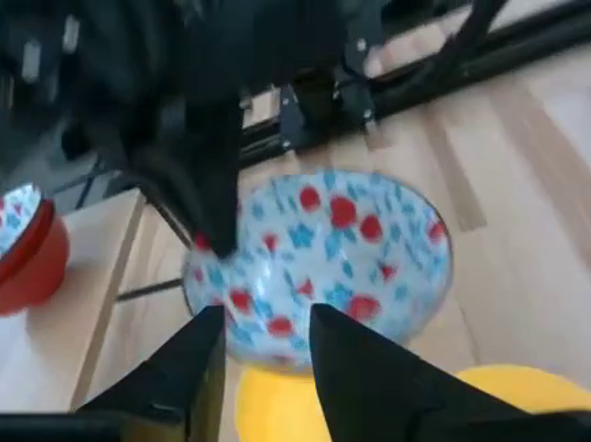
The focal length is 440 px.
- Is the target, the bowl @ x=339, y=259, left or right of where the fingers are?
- It's right for the bowl @ x=339, y=259.
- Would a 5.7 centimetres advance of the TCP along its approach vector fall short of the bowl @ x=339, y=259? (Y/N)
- Y
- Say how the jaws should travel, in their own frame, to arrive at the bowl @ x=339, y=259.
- The gripper should go 4.6 centimetres to the right, 2.9 centimetres down and 12.1 centimetres forward.
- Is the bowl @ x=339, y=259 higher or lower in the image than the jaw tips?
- In the image, the bowl @ x=339, y=259 appears higher than the jaw tips.
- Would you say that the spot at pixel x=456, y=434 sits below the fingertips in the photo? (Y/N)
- Y.
